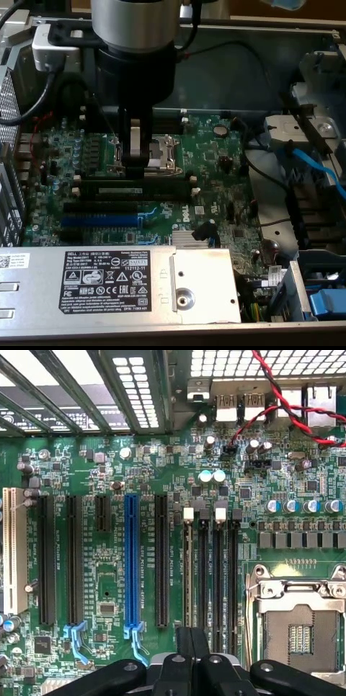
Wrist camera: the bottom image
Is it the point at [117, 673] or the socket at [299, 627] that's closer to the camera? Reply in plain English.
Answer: The point at [117, 673], I think.
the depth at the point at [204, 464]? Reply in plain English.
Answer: The camera is 20.6 cm from the point at [204, 464].
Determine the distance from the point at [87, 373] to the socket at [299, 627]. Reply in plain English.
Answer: I get 23.5 cm.
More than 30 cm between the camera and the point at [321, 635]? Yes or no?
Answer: No.
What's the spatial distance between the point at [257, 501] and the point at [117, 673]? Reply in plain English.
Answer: ~14.7 cm
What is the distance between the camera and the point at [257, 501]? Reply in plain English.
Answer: 20.4 cm or so.
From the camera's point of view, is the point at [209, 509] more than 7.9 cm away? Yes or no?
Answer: Yes.
